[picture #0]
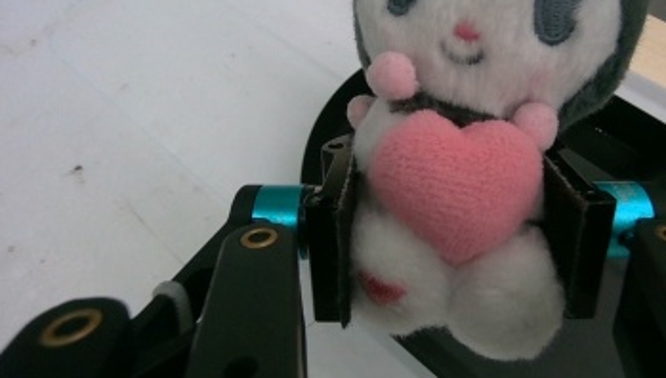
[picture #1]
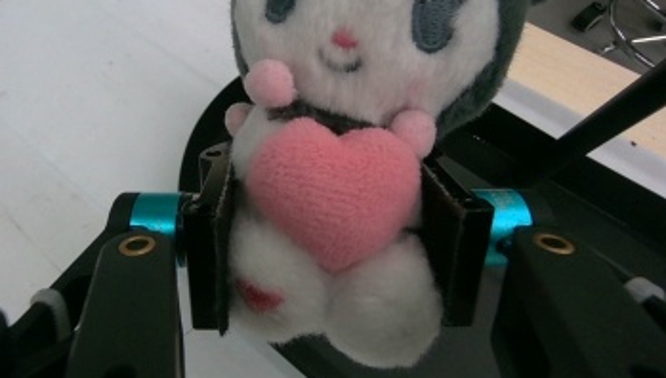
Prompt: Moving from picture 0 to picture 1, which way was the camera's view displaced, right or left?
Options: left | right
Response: right

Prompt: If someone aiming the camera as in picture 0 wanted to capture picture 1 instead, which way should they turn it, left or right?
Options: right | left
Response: right

